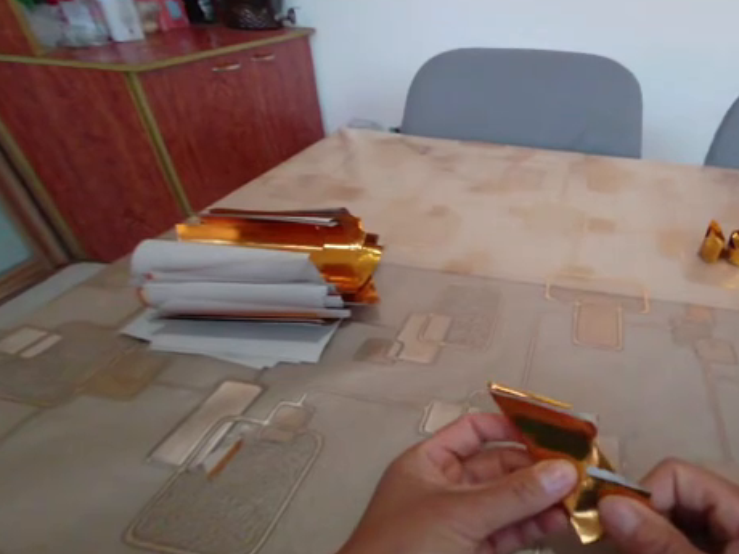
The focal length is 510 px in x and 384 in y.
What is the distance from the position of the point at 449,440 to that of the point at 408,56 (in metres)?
1.695

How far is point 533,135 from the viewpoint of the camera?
0.790 meters

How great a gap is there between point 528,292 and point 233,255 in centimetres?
23.6

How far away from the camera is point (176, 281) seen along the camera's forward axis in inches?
15.65

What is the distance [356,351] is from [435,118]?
61.1 cm

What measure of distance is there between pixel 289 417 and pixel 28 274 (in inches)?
63.74

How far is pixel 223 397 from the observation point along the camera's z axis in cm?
37.3

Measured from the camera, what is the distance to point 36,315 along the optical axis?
1.562ft

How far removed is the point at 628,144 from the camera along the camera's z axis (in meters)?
0.757

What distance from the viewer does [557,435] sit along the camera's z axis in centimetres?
23.9

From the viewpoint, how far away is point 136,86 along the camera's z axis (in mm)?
1185

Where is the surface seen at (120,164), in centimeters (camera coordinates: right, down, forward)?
(-57.4, -36.9, 134.7)

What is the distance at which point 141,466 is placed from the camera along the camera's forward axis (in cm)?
34.0

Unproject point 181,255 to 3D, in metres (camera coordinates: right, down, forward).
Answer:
(-0.128, -0.025, 0.409)

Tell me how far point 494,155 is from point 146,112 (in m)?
0.891

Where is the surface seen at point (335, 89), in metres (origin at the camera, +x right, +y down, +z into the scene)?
(-0.130, -0.922, 1.838)

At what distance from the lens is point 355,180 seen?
641 millimetres

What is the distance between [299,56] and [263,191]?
55.16 inches
